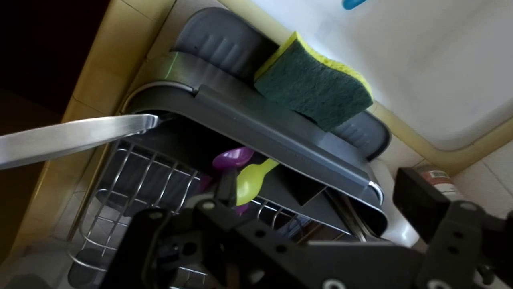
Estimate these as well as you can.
<question>Locate the broad silver handle with one point.</question>
<answer>76,137</answer>
<question>Find a sink. Give the pixel, then the depth in centimetres.</question>
<answer>441,60, 55.9 centimeters</answer>
<question>Is a purple spoon in the frame? (yes/no)</question>
<answer>Yes</answer>
<question>Find the sponge and give the pixel.</question>
<answer>312,84</answer>
